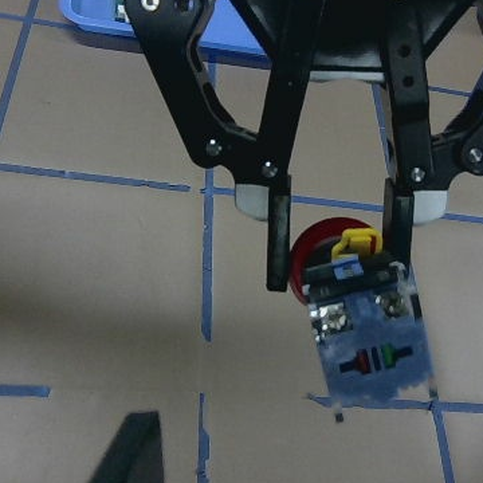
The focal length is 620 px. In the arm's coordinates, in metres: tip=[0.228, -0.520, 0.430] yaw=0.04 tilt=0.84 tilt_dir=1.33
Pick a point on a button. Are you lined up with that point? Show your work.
Button: pixel (366, 326)
Where the gripper would land if lowered vertically: below the picture
Gap right in the picture ≈ 0.007 m
Gap up in the picture ≈ 0.027 m
Picture right, in the arm's axes = (cos(yaw), sin(yaw)) = (cos(0.04), sin(0.04)) = (0.999, 0.040)
Picture up, in the arm's axes = (-sin(yaw), cos(yaw)) = (-0.040, 0.999)
Move = gap right × picture right + gap up × picture up = 0.007 × (0.999, 0.040) + 0.027 × (-0.040, 0.999) = (0.006, 0.027) m
Goal = tip + move = (0.228, -0.520) + (0.006, 0.027) = (0.234, -0.493) m
Distance to move = √(0.006² + 0.027²) = 0.028 m
Lined up (within 0.02 m)? 0.028 ≥ 0.02, so no
